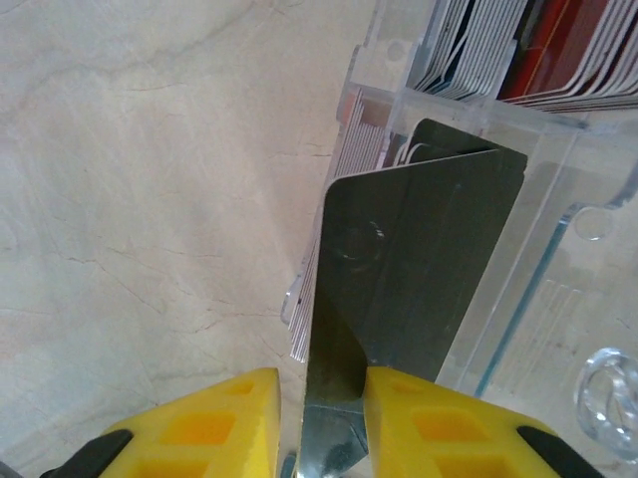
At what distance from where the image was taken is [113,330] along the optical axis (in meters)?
0.262

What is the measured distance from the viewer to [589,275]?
0.147m

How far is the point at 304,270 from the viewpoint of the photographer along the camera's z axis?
7.62 inches

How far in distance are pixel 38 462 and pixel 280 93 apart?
374 millimetres

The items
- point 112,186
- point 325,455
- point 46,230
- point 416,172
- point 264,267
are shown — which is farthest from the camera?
point 46,230

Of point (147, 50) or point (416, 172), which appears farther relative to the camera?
point (147, 50)

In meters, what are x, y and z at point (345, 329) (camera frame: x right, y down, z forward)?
(0.007, 0.019, 0.084)

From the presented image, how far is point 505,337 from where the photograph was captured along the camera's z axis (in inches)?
6.42

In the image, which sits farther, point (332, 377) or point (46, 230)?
point (46, 230)

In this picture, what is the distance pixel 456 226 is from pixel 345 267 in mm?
33

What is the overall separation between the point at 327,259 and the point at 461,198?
0.037m

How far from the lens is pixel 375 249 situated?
0.263 feet

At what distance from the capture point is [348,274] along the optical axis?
0.259ft

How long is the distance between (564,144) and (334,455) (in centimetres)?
13.2

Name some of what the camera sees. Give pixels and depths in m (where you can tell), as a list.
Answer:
- dark grey glossy plastic card [419, 259]: 0.090 m
- clear acrylic rack [558, 249]

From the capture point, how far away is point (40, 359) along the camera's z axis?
303mm

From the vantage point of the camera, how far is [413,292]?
93 mm

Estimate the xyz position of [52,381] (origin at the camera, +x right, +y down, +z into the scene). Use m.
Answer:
(-0.204, 0.111, 0.303)
